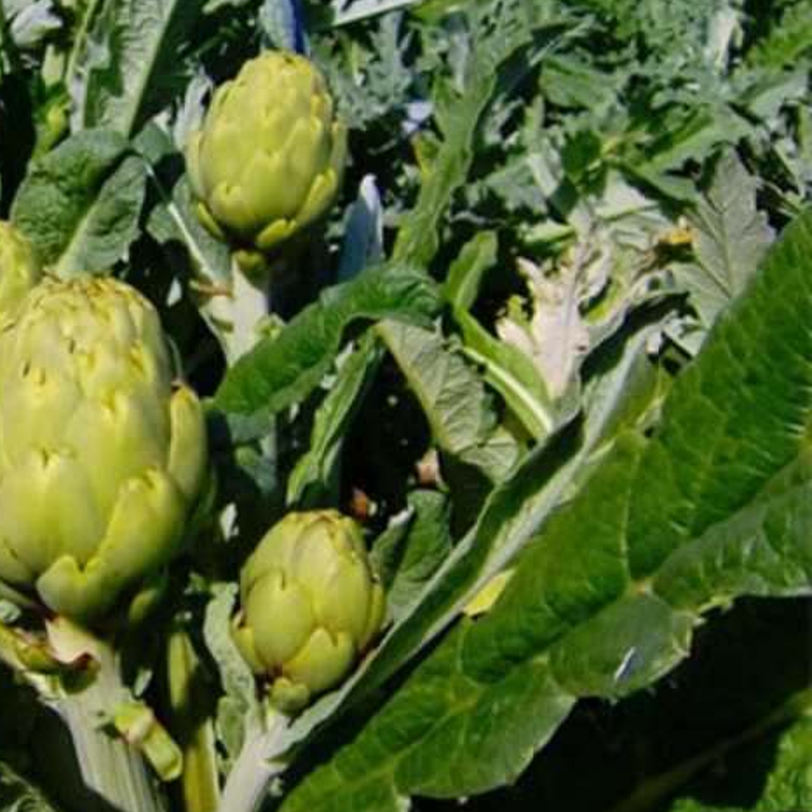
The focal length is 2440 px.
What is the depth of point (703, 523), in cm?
84.9
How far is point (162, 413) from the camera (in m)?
0.830
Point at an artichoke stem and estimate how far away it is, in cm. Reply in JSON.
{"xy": [98, 730], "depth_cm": 89.8}
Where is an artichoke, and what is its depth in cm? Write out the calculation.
Location: (74, 452)
Endpoints: (56, 612), (94, 277)
Size in the image = √((94 − 56)² + (612 − 277)²) = 337 px
Actual size ≈ 11.4 cm
Distance = focal length × actual size ÷ size in the image = 2440 × 11.4 ÷ 337 = 82.5 cm
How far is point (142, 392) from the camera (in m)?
0.821
